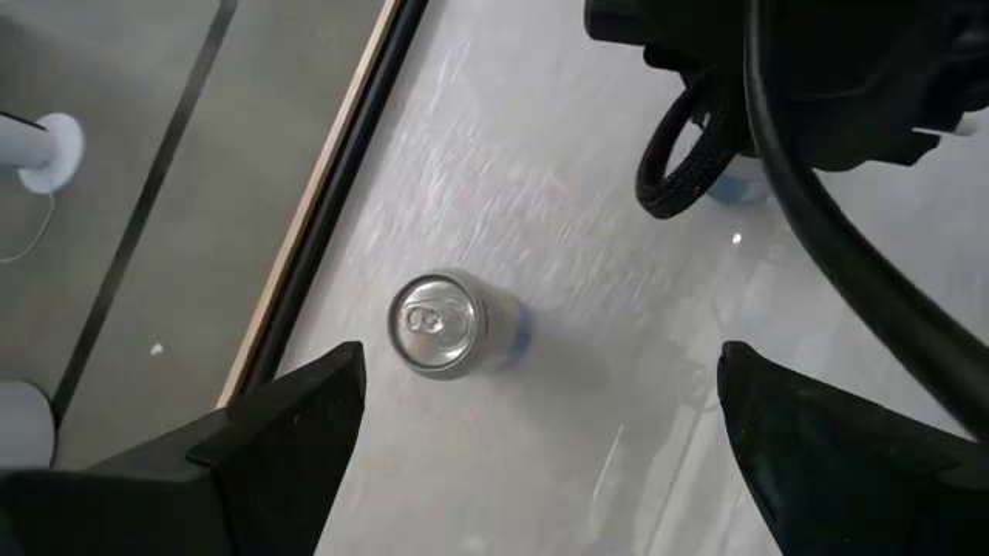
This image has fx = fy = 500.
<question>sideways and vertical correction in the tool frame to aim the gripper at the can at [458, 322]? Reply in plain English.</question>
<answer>In the gripper's own frame, pointing the fingers straight at the can at [458, 322] calls for a shift of 3.2 centimetres to the left and 5.8 centimetres down.</answer>
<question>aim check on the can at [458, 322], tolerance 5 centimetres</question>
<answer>Nope.</answer>
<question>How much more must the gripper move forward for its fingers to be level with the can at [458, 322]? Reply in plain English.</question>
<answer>Moving straight along its axis, the tool tip reaches the level of the can at [458, 322] after 15.1 centimetres.</answer>
